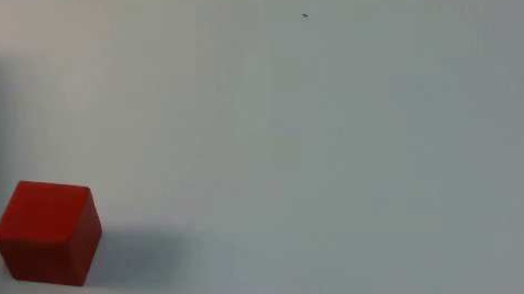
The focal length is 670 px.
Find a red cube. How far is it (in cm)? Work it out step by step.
Location: (47, 234)
Edge pixels: (43, 282), (52, 183)
Span in the image = √((52 - 43)² + (282 - 183)²) = 99 px
Actual span ≈ 6.8 cm
Depth = focal length × actual span / span in the image = 670 × 6.8 / 99 = 46.0 cm
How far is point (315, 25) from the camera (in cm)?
65.4
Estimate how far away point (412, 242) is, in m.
0.477
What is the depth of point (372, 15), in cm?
66.2
